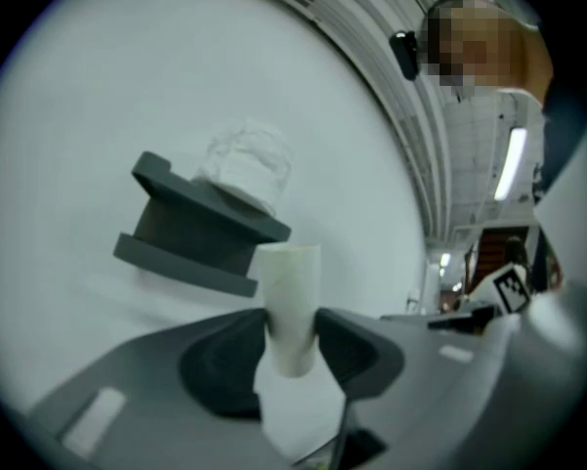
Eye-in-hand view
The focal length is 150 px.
(1) Give me the direct distance from the spot at pixel <175, 214> to the holder at <196, 232>.
Solution: 3.7 cm
(2) Of the holder at <196, 232> and the tube at <291, 310>, which sits deeper in the scene?
Solution: The holder
(3) What distance is the spot at pixel <372, 268> from the camera at?
Solution: 51.4 cm
